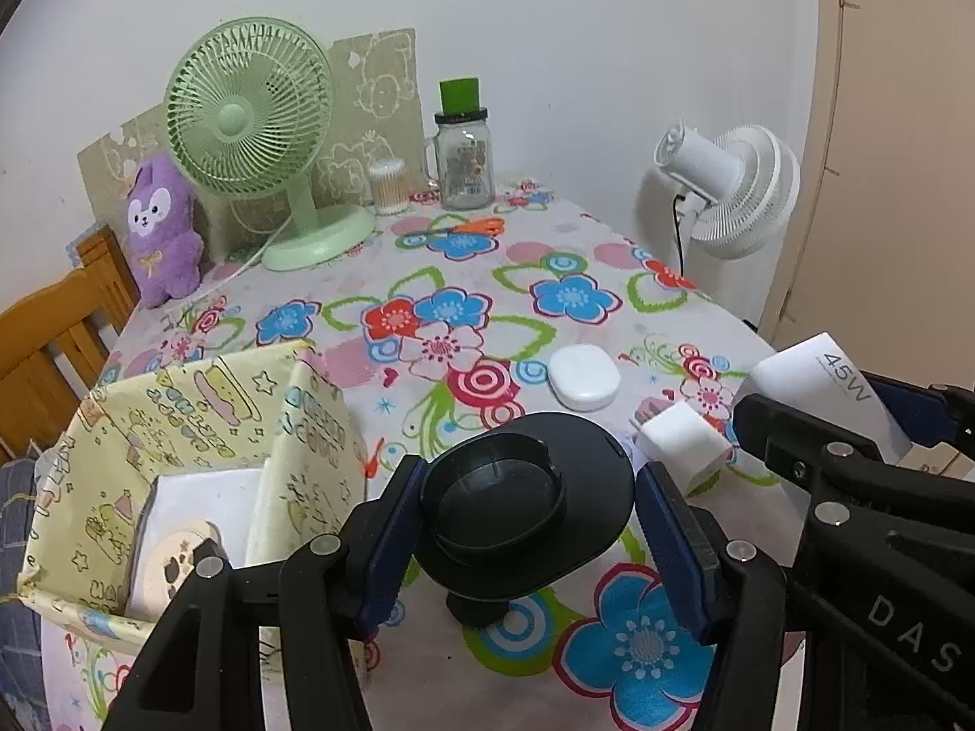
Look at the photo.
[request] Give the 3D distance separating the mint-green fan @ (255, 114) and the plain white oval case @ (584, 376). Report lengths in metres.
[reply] 0.403m
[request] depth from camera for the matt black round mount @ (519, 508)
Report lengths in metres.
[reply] 0.113m
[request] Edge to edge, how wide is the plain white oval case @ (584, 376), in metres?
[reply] 0.048m
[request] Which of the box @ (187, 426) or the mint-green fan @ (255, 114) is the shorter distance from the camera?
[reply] the box
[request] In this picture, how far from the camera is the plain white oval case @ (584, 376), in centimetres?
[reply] 27.9cm
